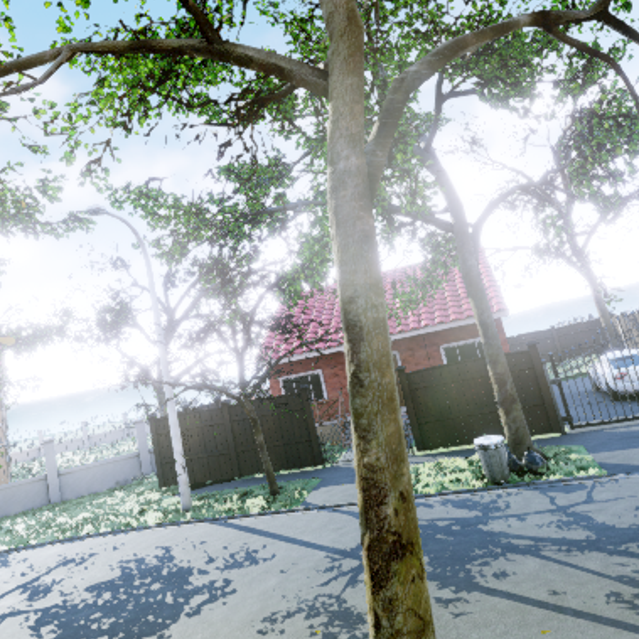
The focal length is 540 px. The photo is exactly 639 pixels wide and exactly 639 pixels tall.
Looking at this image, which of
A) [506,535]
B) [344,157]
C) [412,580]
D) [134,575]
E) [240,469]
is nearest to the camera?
[412,580]

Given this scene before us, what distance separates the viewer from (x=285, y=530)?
485 inches

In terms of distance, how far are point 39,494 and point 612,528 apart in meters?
19.8

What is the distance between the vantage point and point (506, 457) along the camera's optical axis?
42.6ft

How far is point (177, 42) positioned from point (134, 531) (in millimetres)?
12701

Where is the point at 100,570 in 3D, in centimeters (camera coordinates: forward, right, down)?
(1175, -478, 533)

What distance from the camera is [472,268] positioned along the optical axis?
14.4 meters

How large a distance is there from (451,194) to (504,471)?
7.09 m

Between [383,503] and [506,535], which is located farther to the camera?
[506,535]

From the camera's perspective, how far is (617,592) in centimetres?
730

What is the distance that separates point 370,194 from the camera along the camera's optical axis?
5.42m

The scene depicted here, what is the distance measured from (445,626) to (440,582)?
1.25m

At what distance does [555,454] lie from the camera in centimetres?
1432

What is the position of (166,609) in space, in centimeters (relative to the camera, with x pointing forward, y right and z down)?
(909, -256, 467)

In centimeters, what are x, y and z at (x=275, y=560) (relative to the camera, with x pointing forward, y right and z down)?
(1047, -89, 440)

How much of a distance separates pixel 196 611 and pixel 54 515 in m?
12.6

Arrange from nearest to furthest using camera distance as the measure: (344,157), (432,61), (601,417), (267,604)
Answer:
(344,157)
(432,61)
(267,604)
(601,417)

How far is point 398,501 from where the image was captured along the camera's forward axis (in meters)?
5.03

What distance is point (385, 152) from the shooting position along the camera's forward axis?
5.76 metres

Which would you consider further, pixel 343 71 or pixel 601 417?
pixel 601 417

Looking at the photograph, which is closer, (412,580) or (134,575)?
(412,580)

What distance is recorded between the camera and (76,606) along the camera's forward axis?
32.6 ft

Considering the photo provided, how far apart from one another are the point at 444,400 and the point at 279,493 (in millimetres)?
5645
